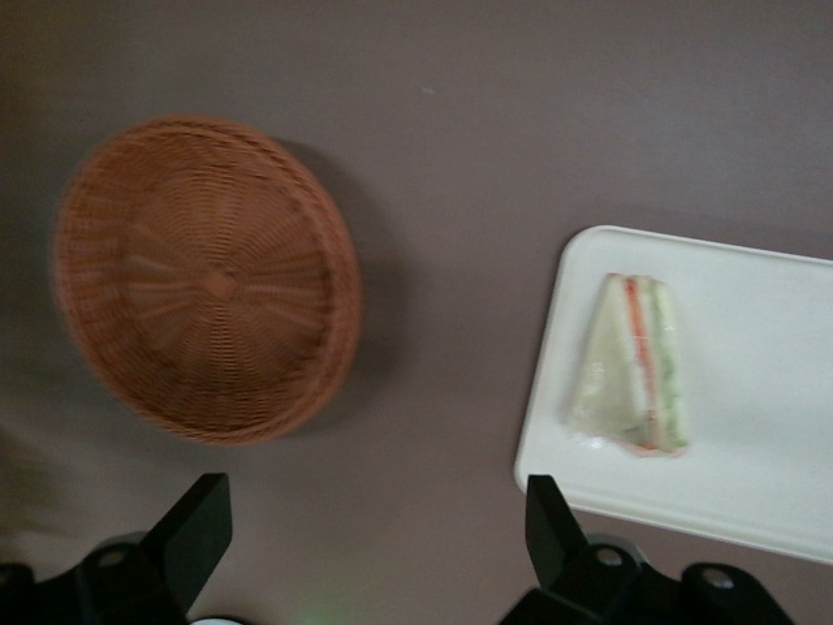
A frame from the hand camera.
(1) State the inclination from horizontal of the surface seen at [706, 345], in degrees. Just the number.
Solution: 1
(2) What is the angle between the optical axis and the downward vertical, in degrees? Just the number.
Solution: 16
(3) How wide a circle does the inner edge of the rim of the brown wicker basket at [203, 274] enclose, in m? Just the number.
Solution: 0.276
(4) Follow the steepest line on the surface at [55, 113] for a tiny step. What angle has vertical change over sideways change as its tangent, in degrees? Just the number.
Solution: 0
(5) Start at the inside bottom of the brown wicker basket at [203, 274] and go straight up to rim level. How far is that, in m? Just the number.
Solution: 0.044
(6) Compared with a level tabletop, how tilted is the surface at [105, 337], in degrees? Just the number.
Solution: 53
